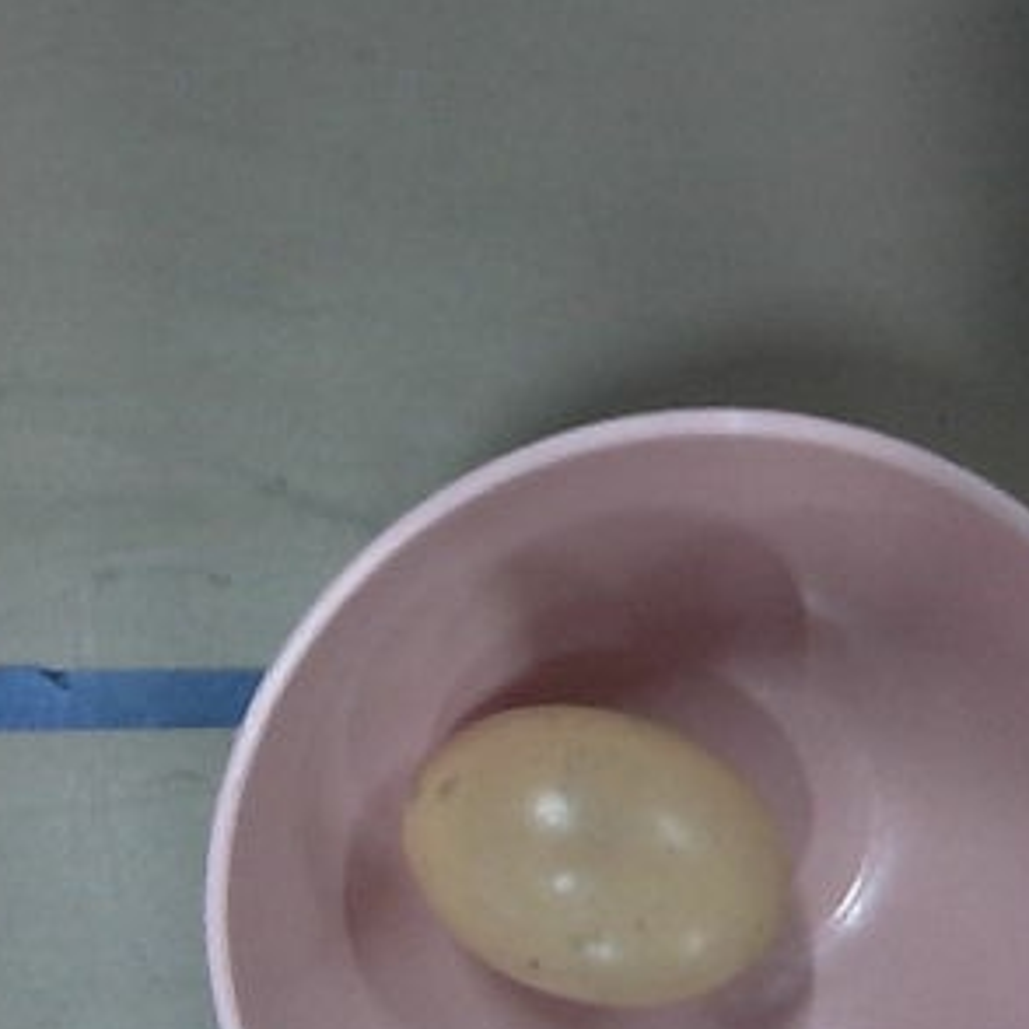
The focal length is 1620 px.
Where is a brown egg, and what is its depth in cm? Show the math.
Position in the image: (596, 855)
Opposite edges: (425, 771), (773, 944)
Apparent size = √((773 - 425)² + (944 - 771)²) = 389 px
Actual size ≈ 5.8 cm
Distance from the camera = focal length · actual size / apparent size = 1620 · 5.8 / 389 = 24.2 cm
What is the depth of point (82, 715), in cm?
26.5
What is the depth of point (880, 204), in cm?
25.6
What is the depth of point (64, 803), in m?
0.267
